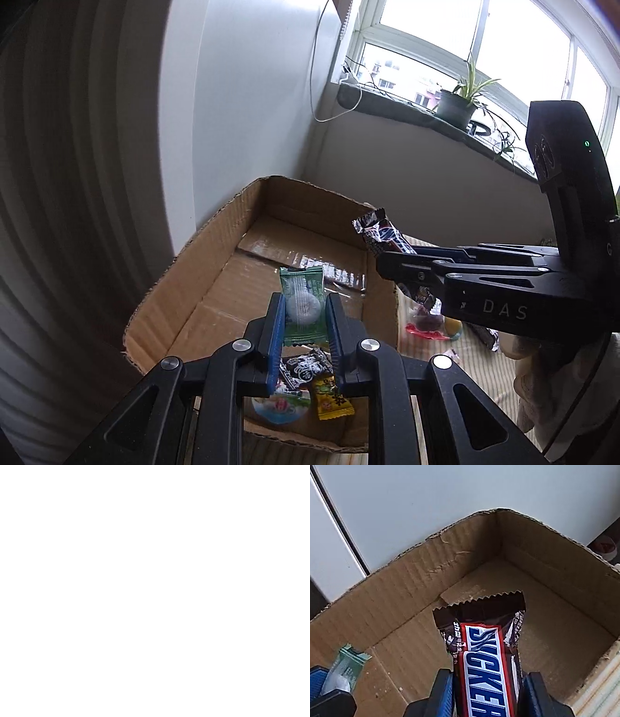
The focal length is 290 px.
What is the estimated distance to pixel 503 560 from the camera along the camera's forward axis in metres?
0.280

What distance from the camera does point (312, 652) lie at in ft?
0.686

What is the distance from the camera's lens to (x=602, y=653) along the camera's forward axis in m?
0.197

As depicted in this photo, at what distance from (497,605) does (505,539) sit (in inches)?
6.39

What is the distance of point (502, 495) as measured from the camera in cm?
28.1

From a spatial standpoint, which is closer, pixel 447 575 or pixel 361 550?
pixel 361 550

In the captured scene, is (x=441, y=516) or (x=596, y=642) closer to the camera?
(x=596, y=642)

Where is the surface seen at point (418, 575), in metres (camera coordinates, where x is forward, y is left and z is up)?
(0.243, 0.040, 0.014)

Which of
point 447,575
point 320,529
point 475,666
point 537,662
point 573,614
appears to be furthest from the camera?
point 447,575

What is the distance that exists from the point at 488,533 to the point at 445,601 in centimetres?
7.4

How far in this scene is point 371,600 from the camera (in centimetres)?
22.7

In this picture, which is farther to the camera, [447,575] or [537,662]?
[447,575]

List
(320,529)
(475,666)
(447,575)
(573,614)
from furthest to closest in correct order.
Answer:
(447,575), (573,614), (320,529), (475,666)

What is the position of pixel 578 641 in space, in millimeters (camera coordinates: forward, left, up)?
(209, -88, -38)

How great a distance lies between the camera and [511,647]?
0.108 metres

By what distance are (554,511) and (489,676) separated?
1.003 ft

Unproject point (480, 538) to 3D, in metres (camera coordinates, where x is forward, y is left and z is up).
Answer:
(0.263, -0.014, 0.049)

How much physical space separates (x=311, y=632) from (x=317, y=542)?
7.2cm

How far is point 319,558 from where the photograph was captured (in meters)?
0.186

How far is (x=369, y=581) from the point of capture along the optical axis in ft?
0.723

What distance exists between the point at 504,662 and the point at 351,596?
15.4 centimetres

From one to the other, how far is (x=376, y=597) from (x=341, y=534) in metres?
0.061

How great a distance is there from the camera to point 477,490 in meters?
0.258
